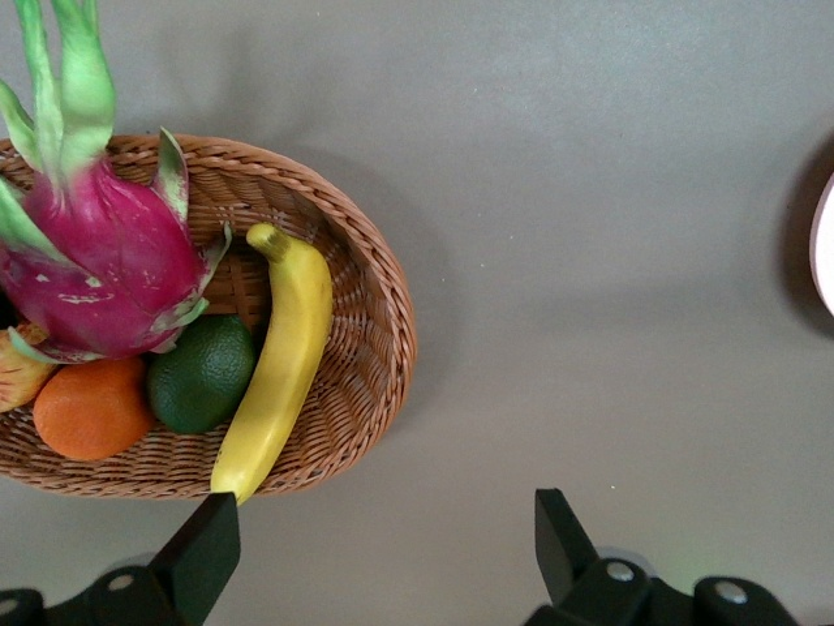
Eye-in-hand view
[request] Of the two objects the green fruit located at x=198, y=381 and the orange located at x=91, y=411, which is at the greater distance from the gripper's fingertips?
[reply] the orange
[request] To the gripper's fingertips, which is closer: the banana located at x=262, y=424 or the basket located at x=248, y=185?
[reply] the banana
